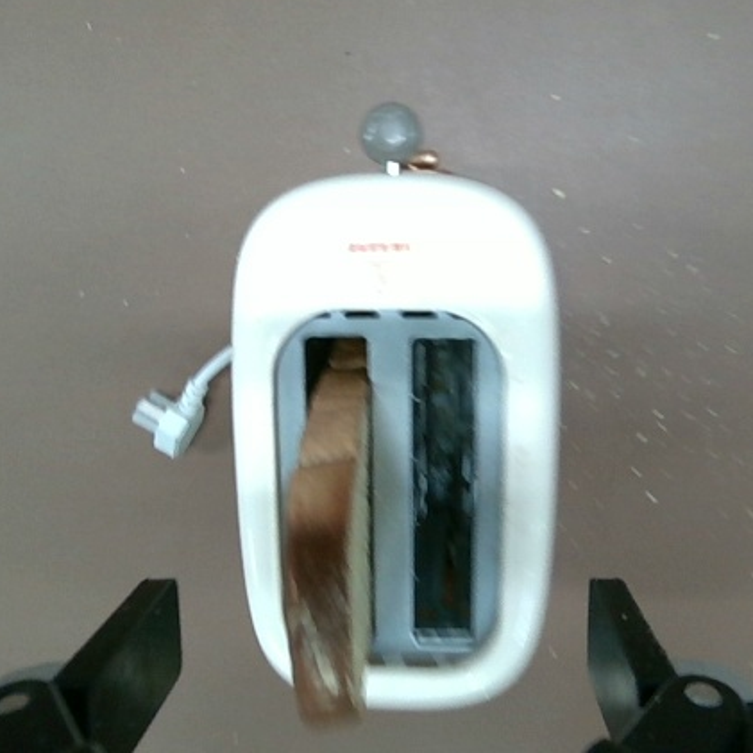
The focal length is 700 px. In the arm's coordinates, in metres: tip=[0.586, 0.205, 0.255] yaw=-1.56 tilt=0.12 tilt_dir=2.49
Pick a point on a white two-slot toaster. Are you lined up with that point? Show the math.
White two-slot toaster: pixel (394, 430)
Spot straight below the gripper: (426, 431)
Offset right in the image: about -0.013 m
Offset up in the image: about 0.002 m
Image right, in the arm's axes = (cos(yaw), sin(yaw)) = (cos(-1.56), sin(-1.56)) = (0.011, -1.000)
Image up, in the arm's axes = (-sin(yaw), cos(yaw)) = (1.000, 0.011)
Move = offset right * image right + offset up * image up = -0.013 * (0.011, -1.000) + 0.002 * (1.000, 0.011) = (0.002, 0.013) m
Goal = tip + move = (0.586, 0.205) + (0.002, 0.013) = (0.588, 0.218) m
Length of the move = sqrt(0.002^2 + 0.013^2) = 0.013 m
Lined up (within 0.02 m)? 0.013 < 0.02, so yes
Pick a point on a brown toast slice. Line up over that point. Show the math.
Brown toast slice: pixel (329, 557)
Spot straight below the gripper: (426, 431)
Offset right in the image: about -0.022 m
Offset up in the image: about -0.010 m
Image right, in the arm's axes = (cos(yaw), sin(yaw)) = (cos(-1.56), sin(-1.56)) = (0.011, -1.000)
Image up, in the arm's axes = (-sin(yaw), cos(yaw)) = (1.000, 0.011)
Move = offset right * image right + offset up * image up = -0.022 * (0.011, -1.000) + (-0.010) * (1.000, 0.011) = (-0.010, 0.022) m
Goal = tip + move = (0.586, 0.205) + (-0.010, 0.022) = (0.576, 0.227) m
Length of the move = sqrt((-0.010)^2 + 0.022^2) = 0.024 m
Lined up before the move (within 0.02 m)? 0.024 >= 0.02, so no
